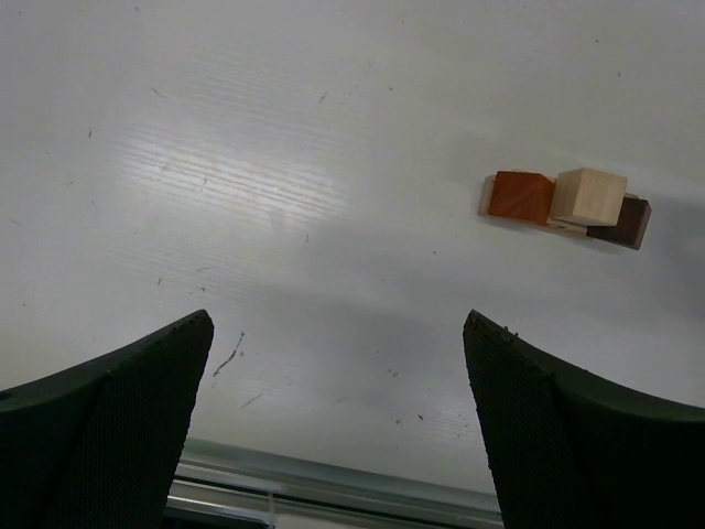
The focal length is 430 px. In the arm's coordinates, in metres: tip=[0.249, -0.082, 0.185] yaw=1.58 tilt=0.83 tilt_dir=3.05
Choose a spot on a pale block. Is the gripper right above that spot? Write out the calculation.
Pale block: pixel (588, 195)
Spot straight below the gripper: (320, 276)
Error right in the picture ~ 0.159 m
Error up in the picture ~ 0.055 m
Picture right, in the arm's axes = (cos(yaw), sin(yaw)) = (cos(1.58), sin(1.58)) = (-0.009, 1.000)
Picture up, in the arm's axes = (-sin(yaw), cos(yaw)) = (-1.000, -0.009)
Move = error right * picture right + error up * picture up = 0.159 * (-0.009, 1.000) + 0.055 * (-1.000, -0.009) = (-0.056, 0.159) m
Target = tip + move = (0.249, -0.082) + (-0.056, 0.159) = (0.193, 0.077) m
Distance to move = sqrt((-0.056)**2 + 0.159**2) = 0.169 m
Lined up (within 0.02 m)? 0.169 >= 0.02, so no
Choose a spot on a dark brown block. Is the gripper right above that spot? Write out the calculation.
Dark brown block: pixel (628, 234)
Spot straight below the gripper: (320, 276)
Error right in the picture ~ 0.196 m
Error up in the picture ~ 0.032 m
Picture right, in the arm's axes = (cos(yaw), sin(yaw)) = (cos(1.58), sin(1.58)) = (-0.009, 1.000)
Picture up, in the arm's axes = (-sin(yaw), cos(yaw)) = (-1.000, -0.009)
Move = error right * picture right + error up * picture up = 0.196 * (-0.009, 1.000) + 0.032 * (-1.000, -0.009) = (-0.034, 0.196) m
Target = tip + move = (0.249, -0.082) + (-0.034, 0.196) = (0.215, 0.114) m
Distance to move = sqrt((-0.034)**2 + 0.196**2) = 0.199 m
Lined up (within 0.02 m)? 0.199 >= 0.02, so no
